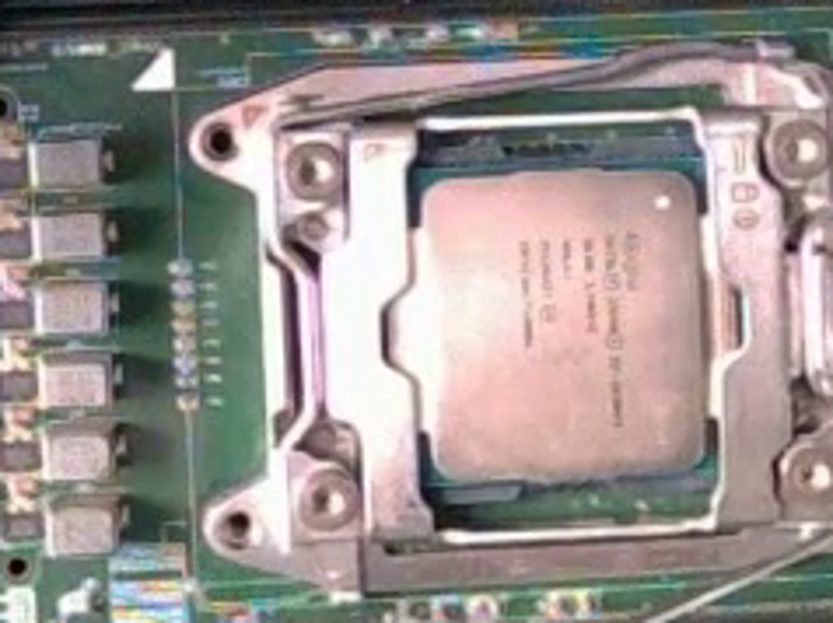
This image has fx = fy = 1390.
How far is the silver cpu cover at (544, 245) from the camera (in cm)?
20.1
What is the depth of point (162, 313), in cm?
20.1
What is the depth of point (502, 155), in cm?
20.0
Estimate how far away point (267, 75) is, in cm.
20.2
